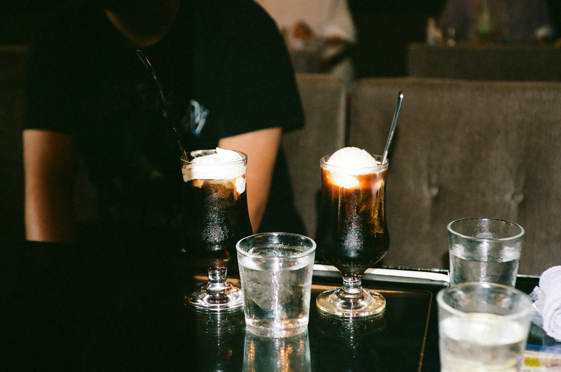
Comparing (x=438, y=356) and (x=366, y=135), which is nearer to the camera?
(x=438, y=356)

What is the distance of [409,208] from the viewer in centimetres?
133

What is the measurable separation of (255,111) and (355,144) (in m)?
0.32

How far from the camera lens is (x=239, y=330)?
60 centimetres

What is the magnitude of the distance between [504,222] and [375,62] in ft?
14.4

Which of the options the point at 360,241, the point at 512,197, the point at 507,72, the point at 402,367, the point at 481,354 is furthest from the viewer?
the point at 507,72

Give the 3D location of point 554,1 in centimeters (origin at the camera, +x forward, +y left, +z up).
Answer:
(441, -237, 160)

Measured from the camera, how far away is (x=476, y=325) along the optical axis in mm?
428

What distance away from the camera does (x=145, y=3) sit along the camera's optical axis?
115 centimetres

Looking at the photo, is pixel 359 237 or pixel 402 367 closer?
pixel 402 367

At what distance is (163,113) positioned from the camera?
1216 mm

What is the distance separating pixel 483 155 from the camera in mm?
1245

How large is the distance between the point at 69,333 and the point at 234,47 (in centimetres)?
79

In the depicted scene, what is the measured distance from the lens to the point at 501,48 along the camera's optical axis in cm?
173

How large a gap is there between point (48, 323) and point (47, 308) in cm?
4

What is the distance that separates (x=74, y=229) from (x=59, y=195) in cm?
10

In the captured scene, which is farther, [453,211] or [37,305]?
[453,211]

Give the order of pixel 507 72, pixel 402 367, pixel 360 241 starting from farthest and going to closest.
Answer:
pixel 507 72 → pixel 360 241 → pixel 402 367

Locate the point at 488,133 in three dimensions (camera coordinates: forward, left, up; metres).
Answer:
(1.23, -0.50, 0.13)

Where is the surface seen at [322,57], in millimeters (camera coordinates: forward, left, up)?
(3637, -302, 915)

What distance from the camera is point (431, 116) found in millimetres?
1258

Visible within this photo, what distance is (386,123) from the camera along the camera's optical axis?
4.26 feet

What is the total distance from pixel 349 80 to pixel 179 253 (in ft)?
10.5
